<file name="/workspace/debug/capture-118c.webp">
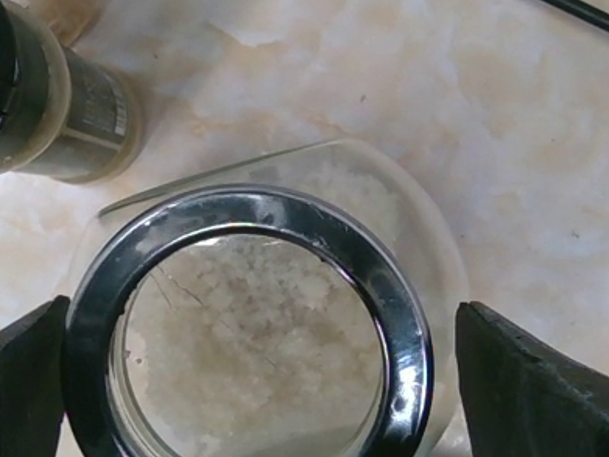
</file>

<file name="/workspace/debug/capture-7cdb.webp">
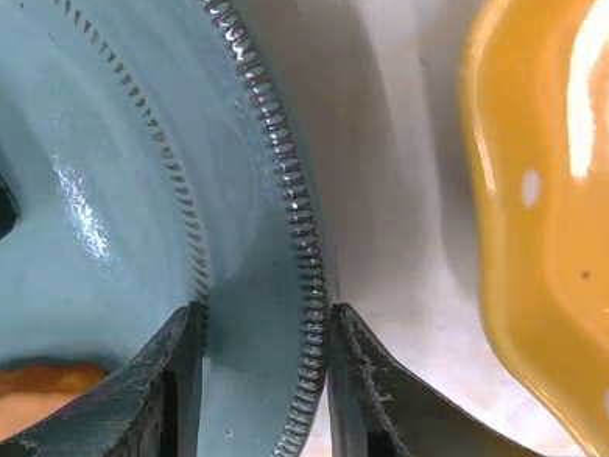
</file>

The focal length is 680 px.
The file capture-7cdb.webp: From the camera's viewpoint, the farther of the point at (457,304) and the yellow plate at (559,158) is the point at (457,304).
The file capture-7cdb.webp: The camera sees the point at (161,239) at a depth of 14.6 centimeters.
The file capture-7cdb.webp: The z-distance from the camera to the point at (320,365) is 13.9 centimeters.
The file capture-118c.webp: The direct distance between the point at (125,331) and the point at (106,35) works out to 13.7 centimeters.
